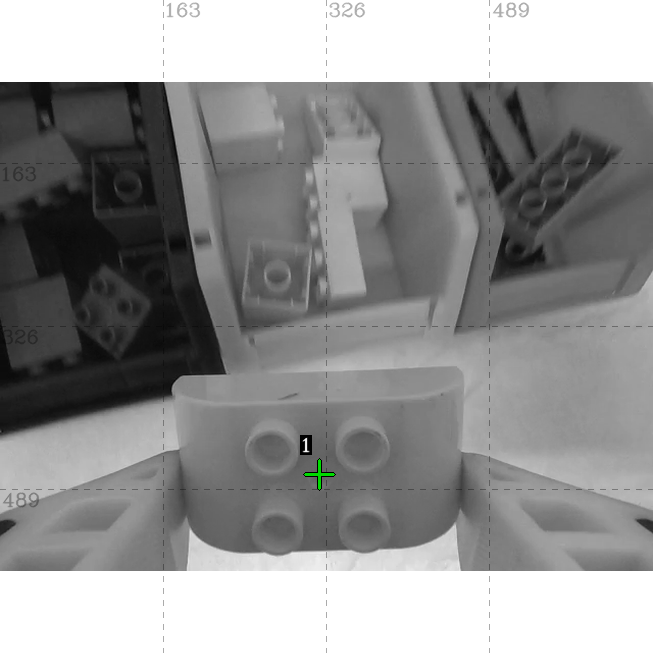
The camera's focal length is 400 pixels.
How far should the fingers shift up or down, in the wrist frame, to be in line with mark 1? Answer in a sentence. The up/down offset of mark 1 from the tool axis, in the gripper frame, is 1.4 centimeters up.
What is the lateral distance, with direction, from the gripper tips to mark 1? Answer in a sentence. To be in line with mark 1, the fingertips should slide 0.1 centimeters to the left.
